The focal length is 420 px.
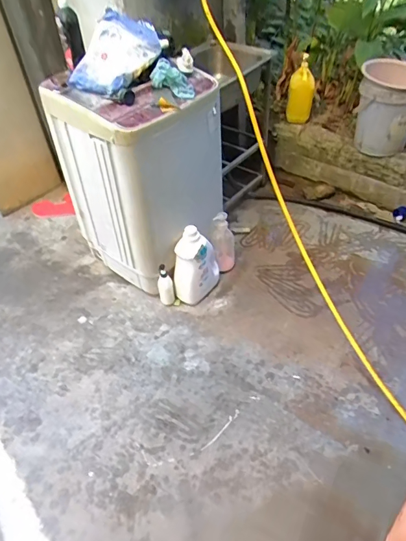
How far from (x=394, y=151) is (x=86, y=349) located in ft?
5.517

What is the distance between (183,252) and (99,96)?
659 mm

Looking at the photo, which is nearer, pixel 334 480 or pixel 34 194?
pixel 334 480

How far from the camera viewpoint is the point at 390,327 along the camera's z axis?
171.7 centimetres

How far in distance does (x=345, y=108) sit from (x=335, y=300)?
56.81 inches

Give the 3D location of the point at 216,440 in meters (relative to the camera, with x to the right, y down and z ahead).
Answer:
(0.048, 0.587, 1.450)

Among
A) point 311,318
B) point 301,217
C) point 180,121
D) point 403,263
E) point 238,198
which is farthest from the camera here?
point 238,198

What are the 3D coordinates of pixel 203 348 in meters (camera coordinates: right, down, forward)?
(0.004, 0.318, 1.714)

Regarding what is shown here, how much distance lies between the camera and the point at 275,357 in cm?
166.4

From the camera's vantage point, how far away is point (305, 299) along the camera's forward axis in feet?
6.093

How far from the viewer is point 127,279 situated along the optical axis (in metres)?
1.958

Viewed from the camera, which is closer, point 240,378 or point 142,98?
point 142,98

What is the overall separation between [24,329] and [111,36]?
1.206 metres

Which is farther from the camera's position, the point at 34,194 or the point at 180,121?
the point at 34,194

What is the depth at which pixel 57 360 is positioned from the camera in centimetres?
169.9

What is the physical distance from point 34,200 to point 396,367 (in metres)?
1.998

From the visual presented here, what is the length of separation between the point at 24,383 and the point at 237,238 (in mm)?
1197

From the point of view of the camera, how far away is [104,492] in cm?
134.4

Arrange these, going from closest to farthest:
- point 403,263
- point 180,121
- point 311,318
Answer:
point 180,121 → point 311,318 → point 403,263

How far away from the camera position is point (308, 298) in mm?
1857

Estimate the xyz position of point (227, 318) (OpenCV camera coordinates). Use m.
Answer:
(0.107, 0.208, 1.810)

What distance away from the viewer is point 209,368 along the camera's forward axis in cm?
166.5

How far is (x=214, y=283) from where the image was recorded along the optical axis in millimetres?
1894
